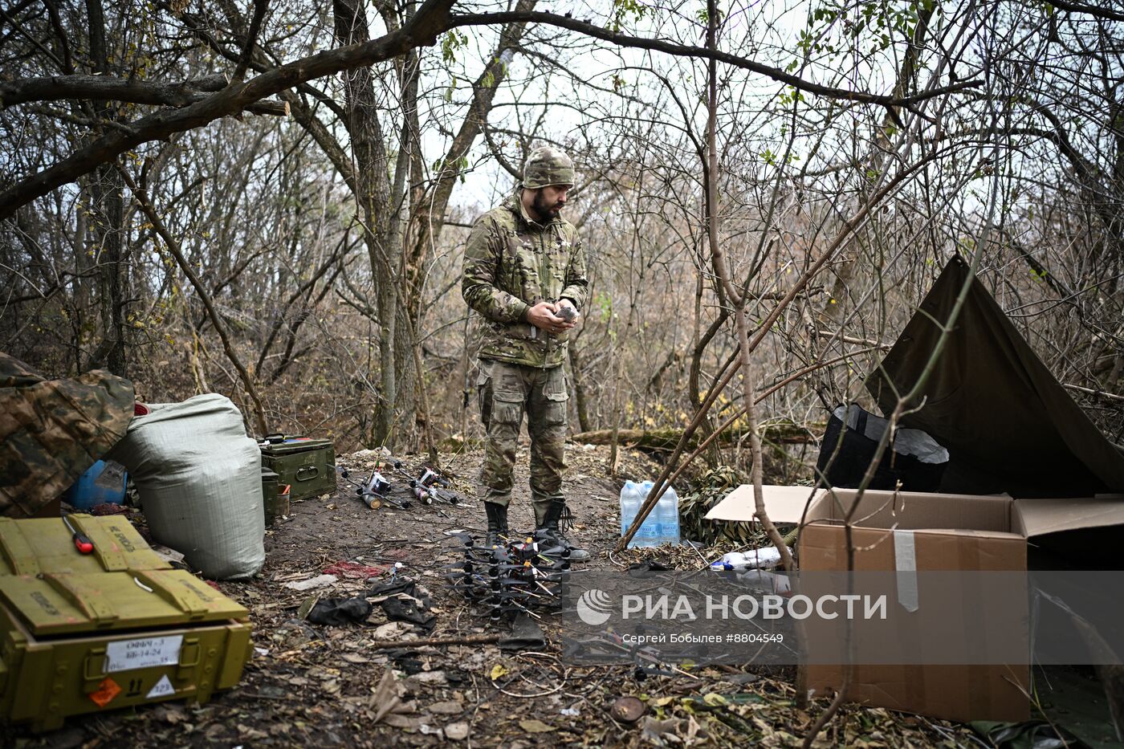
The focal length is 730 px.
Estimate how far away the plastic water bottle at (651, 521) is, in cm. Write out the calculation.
Edges: (645, 481), (644, 547)
Actual size ≈ 39.8 cm
Size in the image = √((645 − 644)² + (547 − 481)²) = 66 px
Depth = focal length × actual size ÷ size in the image = 730 × 39.8 ÷ 66 = 440.2 cm
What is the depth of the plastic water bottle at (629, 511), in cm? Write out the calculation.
Edges: (625, 481), (626, 532)
Actual size ≈ 31.9 cm
Size in the image = √((626 − 625)² + (532 − 481)²) = 51 px
Depth = focal length × actual size ÷ size in the image = 730 × 31.9 ÷ 51 = 456.6 cm
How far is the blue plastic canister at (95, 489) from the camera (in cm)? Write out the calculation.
Edges: (64, 495), (125, 495)
Actual size ≈ 33.1 cm
Size in the image = 125 − 64 = 61 px
Depth = focal length × actual size ÷ size in the image = 730 × 33.1 ÷ 61 = 396.1 cm
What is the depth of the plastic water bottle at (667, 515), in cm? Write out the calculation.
Edges: (669, 486), (672, 544)
Actual size ≈ 35.1 cm
Size in the image = √((672 − 669)² + (544 − 486)²) = 58 px
Depth = focal length × actual size ÷ size in the image = 730 × 35.1 ÷ 58 = 441.8 cm
